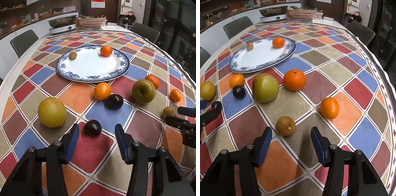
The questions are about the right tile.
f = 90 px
> Range to the small brown fruit at <286, 126>, in millimeters? Roughly is fine.
122
> Quick check: the small brown fruit at <286, 126> wider than 40 millimeters?
no
